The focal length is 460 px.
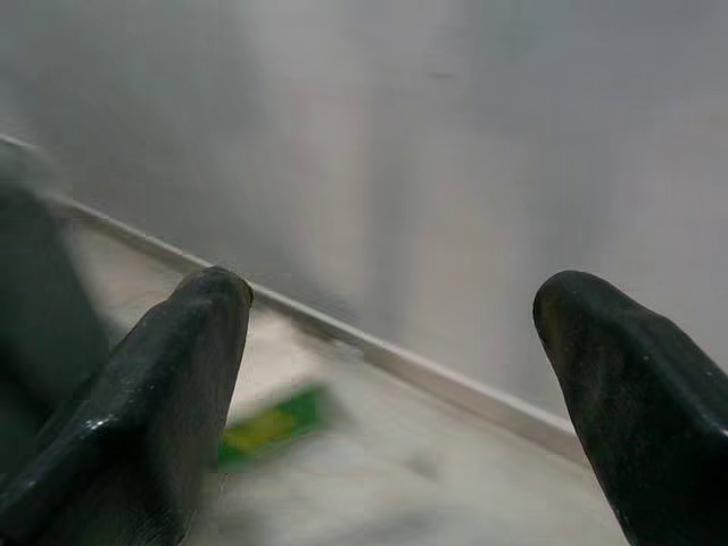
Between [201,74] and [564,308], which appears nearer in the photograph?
[564,308]

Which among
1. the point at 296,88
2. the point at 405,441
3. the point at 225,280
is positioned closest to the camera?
the point at 225,280

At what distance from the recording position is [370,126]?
762mm

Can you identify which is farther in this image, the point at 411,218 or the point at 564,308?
the point at 411,218

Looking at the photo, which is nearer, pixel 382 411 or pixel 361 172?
pixel 361 172

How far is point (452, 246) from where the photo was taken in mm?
783

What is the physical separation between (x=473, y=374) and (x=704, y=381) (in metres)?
0.861

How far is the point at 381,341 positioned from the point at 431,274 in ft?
0.763

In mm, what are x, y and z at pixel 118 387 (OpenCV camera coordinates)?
(-32, 15, 59)

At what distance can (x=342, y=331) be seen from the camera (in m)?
1.030

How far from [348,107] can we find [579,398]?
742 millimetres

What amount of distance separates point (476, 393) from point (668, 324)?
871 millimetres

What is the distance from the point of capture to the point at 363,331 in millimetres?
1004

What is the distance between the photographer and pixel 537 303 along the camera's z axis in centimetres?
10.2

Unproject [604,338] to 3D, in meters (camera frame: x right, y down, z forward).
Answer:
(0.039, 0.011, 0.075)

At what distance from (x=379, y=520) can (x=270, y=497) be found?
0.205 metres

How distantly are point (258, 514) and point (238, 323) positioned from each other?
34.02 inches

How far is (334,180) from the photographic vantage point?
2.734 ft

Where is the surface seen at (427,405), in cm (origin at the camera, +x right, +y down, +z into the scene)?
(12.6, 27.9, 93.1)

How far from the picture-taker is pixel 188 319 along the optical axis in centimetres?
7.3

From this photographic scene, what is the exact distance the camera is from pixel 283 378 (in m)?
0.824

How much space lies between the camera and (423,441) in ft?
2.881

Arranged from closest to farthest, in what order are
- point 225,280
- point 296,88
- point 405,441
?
point 225,280 → point 296,88 → point 405,441
